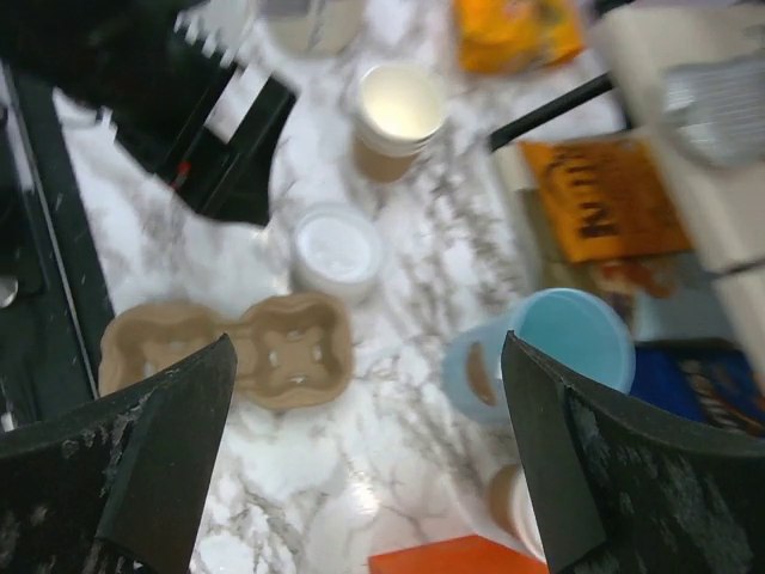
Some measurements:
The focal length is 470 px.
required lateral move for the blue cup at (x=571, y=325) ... right
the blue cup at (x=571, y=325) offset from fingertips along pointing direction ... 6.5 inches
